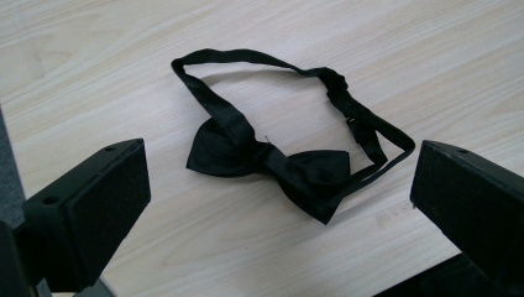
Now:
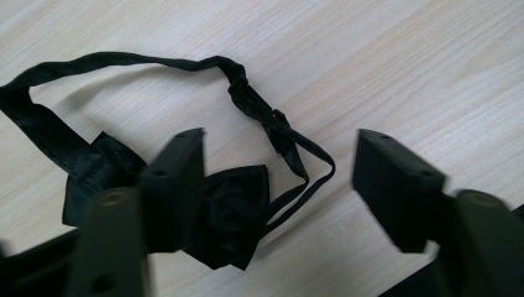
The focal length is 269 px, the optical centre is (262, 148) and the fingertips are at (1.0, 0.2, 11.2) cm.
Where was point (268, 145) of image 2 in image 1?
[349, 138]
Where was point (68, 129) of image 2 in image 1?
[216, 95]
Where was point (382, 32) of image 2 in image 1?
[438, 74]
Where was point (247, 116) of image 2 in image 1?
[338, 114]
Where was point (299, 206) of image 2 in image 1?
[371, 180]
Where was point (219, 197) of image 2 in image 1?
[312, 166]
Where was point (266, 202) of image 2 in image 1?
[347, 174]
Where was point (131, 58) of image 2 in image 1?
[260, 59]
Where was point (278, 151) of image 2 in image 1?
[358, 142]
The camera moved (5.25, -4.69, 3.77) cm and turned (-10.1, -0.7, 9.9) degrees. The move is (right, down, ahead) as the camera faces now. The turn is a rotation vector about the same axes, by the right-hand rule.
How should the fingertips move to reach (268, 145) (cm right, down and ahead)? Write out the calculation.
In image 1: (349, 138)
Lens distortion: small
Corrected for the turn = (349, 138) rotated by (10.1, 0.7, -9.9) degrees = (348, 74)
Shift in x = 348 - 268 = 80 px
Pixels from centre = 348 - 262 = 86 px
Depth = (focal length × move right - pixels from centre × move ahead) / shift = (269 × 5.25 - 86 × 3.77) / 80 = (1412.25 - 324.22) / 80 = 1088.03 / 80 = 13.6 cm
Right of the camera = (x - centre x) × depth / focal length = (268 - 262) × 13.6 / 269 = 0.3 cm
Down from the camera = (y - centre y) × depth / focal length = (145 - 148) × 13.6 / 269 = -0.2 cm
Offset = (right, down, depth) - fingertips = (0.3, -0.2, 13.6) - (1.0, 0.2, 11.2) = (-0.7, -0.4, 2.4) cm
Would closing now pinch that exact spot? no
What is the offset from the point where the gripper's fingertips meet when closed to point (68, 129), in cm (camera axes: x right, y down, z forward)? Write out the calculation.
In image 1: (216, 95)
Lens distortion: small
Corrected for the turn = (216, 95) rotated by (10.1, 0.7, -9.9) degrees = (204, 53)
Shift in x = 204 - 68 = 136 px
Pixels from centre = 204 - 262 = -58 px
Depth = (focal length × move right - pixels from centre × move ahead) / shift = (269 × 5.25 - (-58) × 3.77) / 136 = (1412.25 - (-218.66)) / 136 = 1630.91 / 136 = 12.0 cm
Right of the camera = (x - centre x) × depth / focal length = (68 - 262) × 12.0 / 269 = -8.7 cm
Down from the camera = (y - centre y) × depth / focal length = (129 - 148) × 12.0 / 269 = -0.8 cm
Offset = (right, down, depth) - fingertips = (-8.7, -0.8, 12.0) - (1.0, 0.2, 11.2) = (-9.7, -1.0, 0.8) cm
Would closing now pinch that exact spot? no
